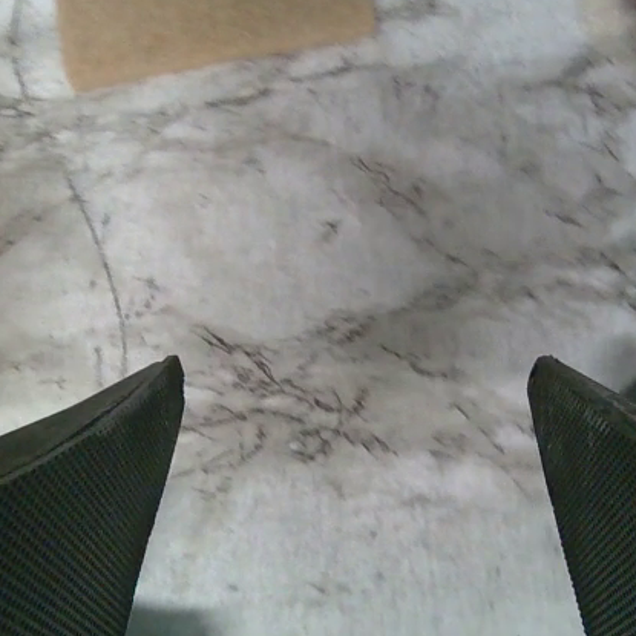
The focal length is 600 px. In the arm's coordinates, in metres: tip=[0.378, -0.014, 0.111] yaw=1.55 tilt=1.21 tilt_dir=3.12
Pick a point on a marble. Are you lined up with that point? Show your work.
Marble: at (359, 229)
Going straight down, the gripper lands at: (353, 429)
Offset right in the image: about 0.002 m
Offset up in the image: about 0.086 m
Image right, in the arm's axes = (cos(yaw), sin(yaw)) = (cos(1.55), sin(1.55)) = (0.021, 1.000)
Image up, in the arm's axes = (-sin(yaw), cos(yaw)) = (-1.000, 0.021)
Move = offset right * image right + offset up * image up = 0.002 * (0.021, 1.000) + 0.086 * (-1.000, 0.021) = (-0.086, 0.004) m
Target = tip + move = (0.378, -0.014) + (-0.086, 0.004) = (0.292, -0.010) m
Distance to move = sqrt((-0.086)^2 + 0.004^2) = 0.086 m
Lined up (within 0.02 m)? 0.086 >= 0.02, so no
